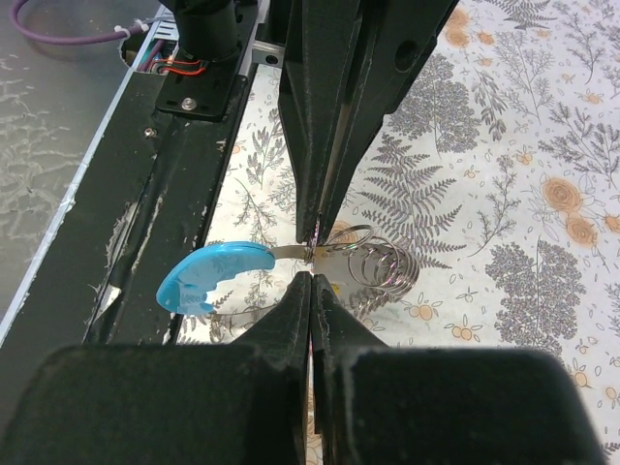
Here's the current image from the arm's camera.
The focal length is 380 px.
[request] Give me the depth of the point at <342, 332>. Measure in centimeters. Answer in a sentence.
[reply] The depth is 8.8 cm.
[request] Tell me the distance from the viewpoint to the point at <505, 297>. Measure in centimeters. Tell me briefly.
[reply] About 32.5 cm.
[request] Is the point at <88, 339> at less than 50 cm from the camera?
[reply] yes
